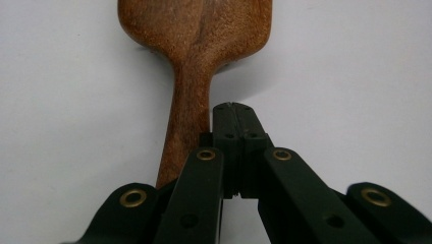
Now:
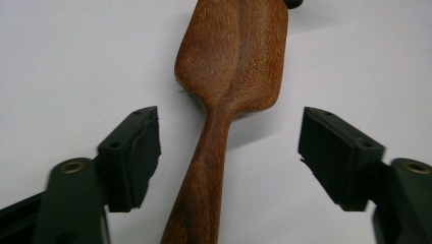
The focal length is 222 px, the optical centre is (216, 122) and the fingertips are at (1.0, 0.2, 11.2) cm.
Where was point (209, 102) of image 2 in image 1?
[174, 55]
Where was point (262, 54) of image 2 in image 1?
out of view
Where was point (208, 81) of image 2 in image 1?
[168, 25]
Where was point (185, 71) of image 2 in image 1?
[133, 16]
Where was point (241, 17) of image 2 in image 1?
out of view
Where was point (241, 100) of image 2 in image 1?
[220, 44]
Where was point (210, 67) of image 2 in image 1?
[167, 3]
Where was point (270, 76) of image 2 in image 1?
[256, 3]
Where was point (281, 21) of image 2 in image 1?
out of view
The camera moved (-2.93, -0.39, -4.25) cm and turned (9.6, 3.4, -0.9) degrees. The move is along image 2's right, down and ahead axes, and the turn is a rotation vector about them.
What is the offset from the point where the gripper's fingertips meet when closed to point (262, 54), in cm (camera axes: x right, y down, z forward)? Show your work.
In image 1: out of view, so can't triangulate
Depth by eye ≈ 16.9 cm
Right of the camera = (x − centre x) × depth / focal length = (262 − 216) × 16.9 / 222 = 3.5 cm
Down from the camera = (y − centre y) × depth / focal length = (54 − 122) × 16.9 / 222 = -5.2 cm
Offset = (right, down, depth) − fingertips = (3.5, -5.2, 16.9) − (1.0, 0.2, 11.2) = (2.5, -5.4, 5.7) cm
Would closing now pinch that exact spot? no
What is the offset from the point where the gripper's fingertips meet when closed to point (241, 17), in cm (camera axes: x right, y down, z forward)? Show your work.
In image 1: out of view, so can't triangulate
Depth by eye ≈ 17.9 cm
Right of the camera = (x − centre x) × depth / focal length = (241 − 216) × 17.9 / 222 = 2.0 cm
Down from the camera = (y − centre y) × depth / focal length = (17 − 122) × 17.9 / 222 = -8.5 cm
Offset = (right, down, depth) − fingertips = (2.0, -8.5, 17.9) − (1.0, 0.2, 11.2) = (1.0, -8.7, 6.7) cm
Would closing now pinch that exact spot? no
